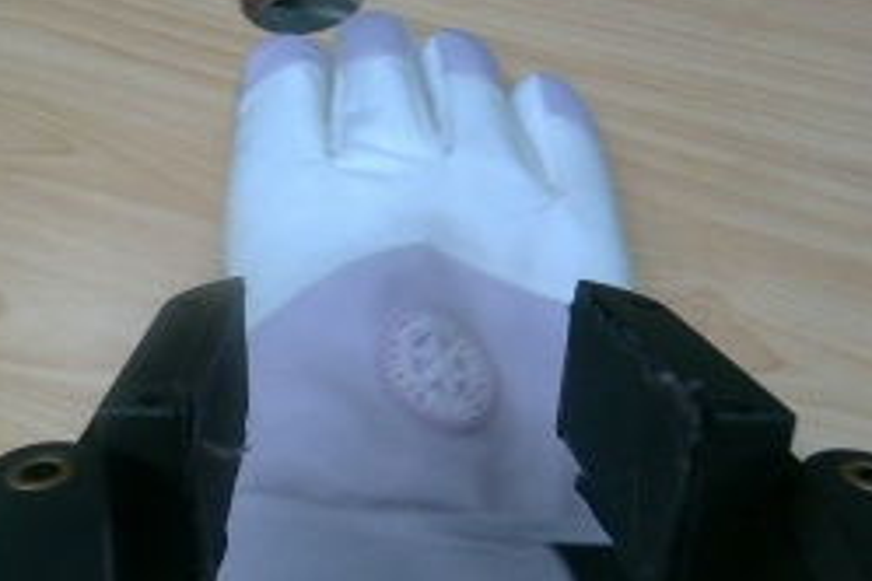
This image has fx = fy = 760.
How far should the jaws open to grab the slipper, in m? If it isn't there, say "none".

none

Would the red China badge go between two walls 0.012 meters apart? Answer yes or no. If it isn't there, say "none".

none

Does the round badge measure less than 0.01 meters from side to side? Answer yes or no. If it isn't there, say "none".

No.

